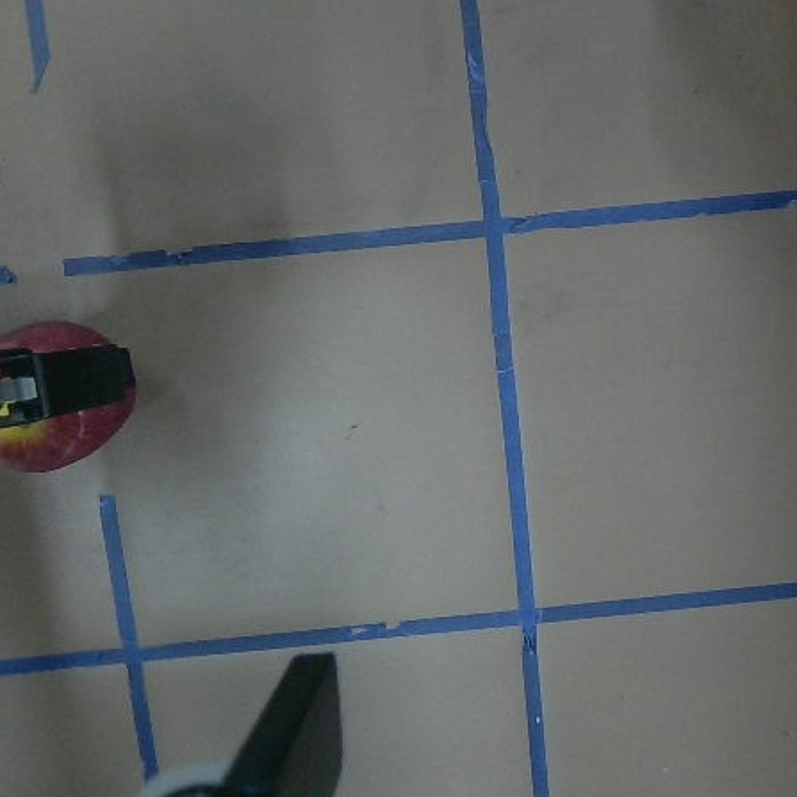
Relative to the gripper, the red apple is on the left.
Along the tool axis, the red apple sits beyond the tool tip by 10 inches.
